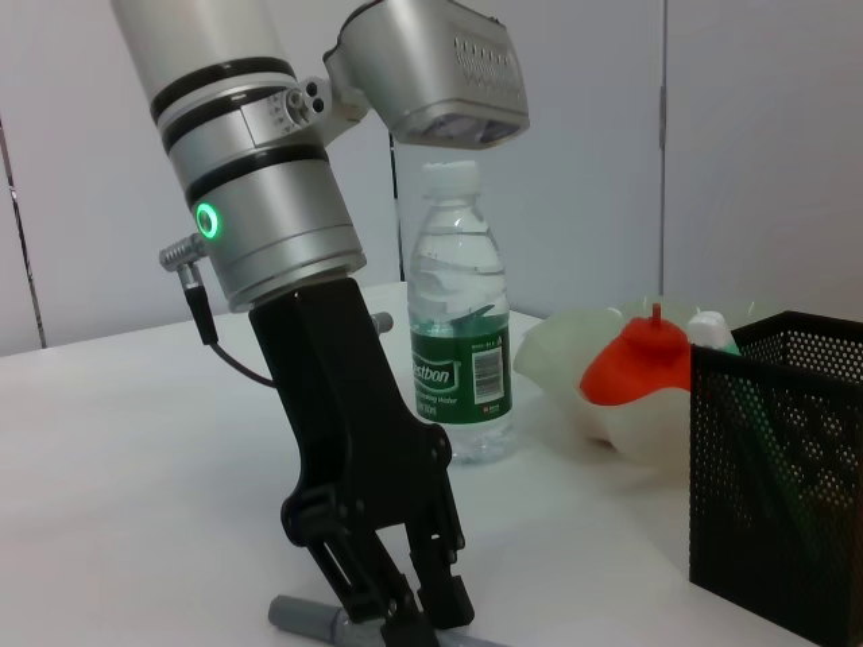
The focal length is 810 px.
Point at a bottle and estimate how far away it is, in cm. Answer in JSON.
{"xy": [456, 282], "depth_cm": 45.9}
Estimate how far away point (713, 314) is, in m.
0.331
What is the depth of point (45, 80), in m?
0.780
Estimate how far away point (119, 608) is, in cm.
37.0
